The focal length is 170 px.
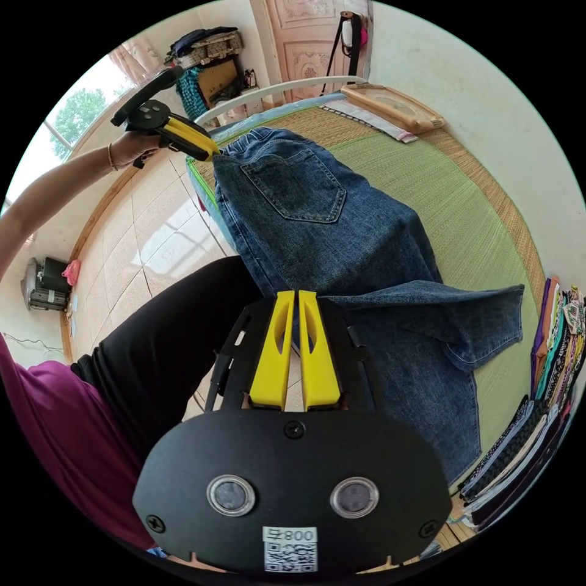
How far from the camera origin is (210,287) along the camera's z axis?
10.62 inches

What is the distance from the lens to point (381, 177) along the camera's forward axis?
31.7 cm

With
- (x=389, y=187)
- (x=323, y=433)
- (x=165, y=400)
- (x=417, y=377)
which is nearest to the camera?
(x=323, y=433)

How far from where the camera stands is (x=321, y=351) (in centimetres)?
7.7

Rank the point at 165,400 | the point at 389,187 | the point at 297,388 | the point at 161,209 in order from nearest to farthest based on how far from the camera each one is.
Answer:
1. the point at 165,400
2. the point at 389,187
3. the point at 297,388
4. the point at 161,209

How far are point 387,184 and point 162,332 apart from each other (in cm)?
53.1

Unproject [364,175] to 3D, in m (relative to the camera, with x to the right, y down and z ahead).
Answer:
(0.159, -0.284, 0.320)

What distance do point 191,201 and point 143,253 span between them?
52.3 cm

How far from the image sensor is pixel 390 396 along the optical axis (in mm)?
241

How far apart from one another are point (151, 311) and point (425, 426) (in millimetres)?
545

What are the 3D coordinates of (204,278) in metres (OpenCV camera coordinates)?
(-0.158, -0.033, 0.272)

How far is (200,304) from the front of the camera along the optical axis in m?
0.255

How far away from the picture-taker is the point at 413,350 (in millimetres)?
251

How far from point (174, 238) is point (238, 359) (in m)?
1.249

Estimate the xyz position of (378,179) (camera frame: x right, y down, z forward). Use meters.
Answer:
(0.194, -0.276, 0.316)

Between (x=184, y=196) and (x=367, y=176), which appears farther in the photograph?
(x=184, y=196)

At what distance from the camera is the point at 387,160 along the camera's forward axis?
32.4cm

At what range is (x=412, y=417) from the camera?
230mm

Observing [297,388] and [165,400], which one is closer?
[165,400]

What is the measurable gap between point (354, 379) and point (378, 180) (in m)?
0.427

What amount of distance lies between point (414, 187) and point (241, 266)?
0.445 meters

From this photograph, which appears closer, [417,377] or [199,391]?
[417,377]

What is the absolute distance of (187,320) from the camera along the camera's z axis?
23.9 centimetres
